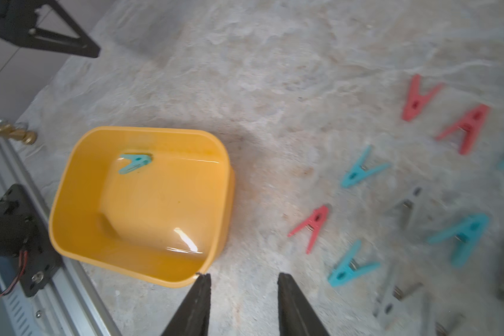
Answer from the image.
**Question:** To grab the blue peg @ (359, 172) from the side while staying clear of the red peg @ (470, 123), approach from its right or left side, camera's view?
A. right
B. left
**Answer:** B

**Question:** If the photo were rotated a quarter turn counterclockwise, would the blue peg @ (359, 172) end up nearer the bottom or top?
A. top
B. bottom
**Answer:** A

**Question:** Viewing this photo on a small screen that starts at the top and scrolls down, which of the teal clothespin @ (468, 230) or the blue peg @ (359, 172) comes into view last?
A. the blue peg
B. the teal clothespin
**Answer:** B

**Question:** Which side of the photo, bottom or top, should a crop start from so that the red peg @ (470, 123) disappears before the teal clothespin @ (468, 230)?
A. bottom
B. top
**Answer:** B

**Question:** If the teal clothespin @ (468, 230) slid sideways at a constant speed, which way, right or left, would get it out of the photo sooner?
A. right
B. left
**Answer:** A

**Question:** Is the claim 'the teal clothespin @ (468, 230) is not on the right side of the photo' correct?
A. yes
B. no
**Answer:** B

